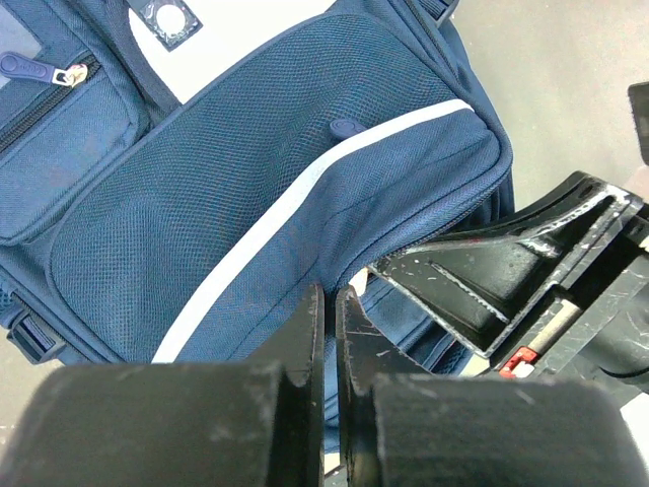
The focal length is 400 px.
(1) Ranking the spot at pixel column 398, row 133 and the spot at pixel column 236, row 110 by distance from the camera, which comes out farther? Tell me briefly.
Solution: The spot at pixel column 236, row 110.
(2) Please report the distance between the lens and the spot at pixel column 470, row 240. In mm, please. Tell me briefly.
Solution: Depth: 181 mm.
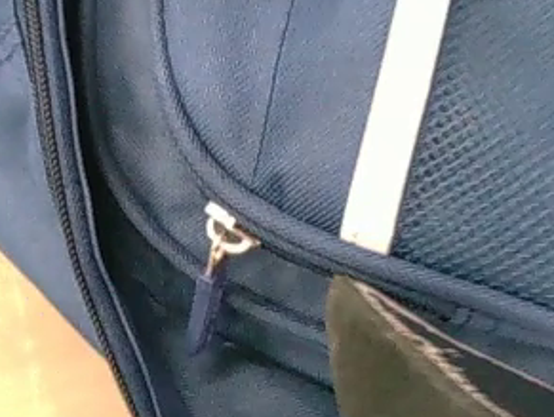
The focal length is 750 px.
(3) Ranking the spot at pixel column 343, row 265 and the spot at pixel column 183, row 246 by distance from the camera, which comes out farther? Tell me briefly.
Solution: The spot at pixel column 183, row 246.
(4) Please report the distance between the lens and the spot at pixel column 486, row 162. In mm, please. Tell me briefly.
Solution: Depth: 147 mm.
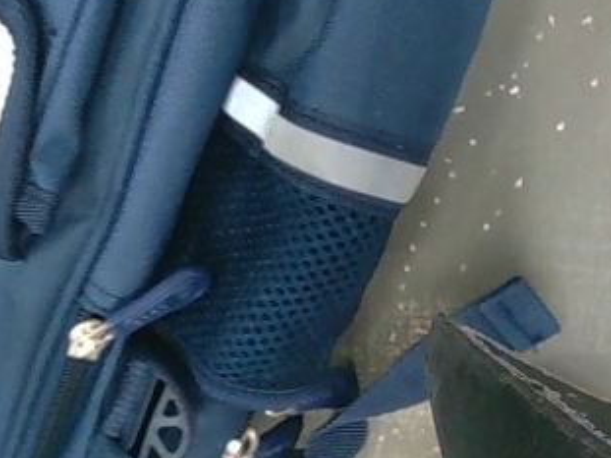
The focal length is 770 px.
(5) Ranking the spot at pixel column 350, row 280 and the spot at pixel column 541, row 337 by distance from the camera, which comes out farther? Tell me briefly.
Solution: The spot at pixel column 541, row 337.
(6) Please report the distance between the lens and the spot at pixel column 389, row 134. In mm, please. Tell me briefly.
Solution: Depth: 189 mm.
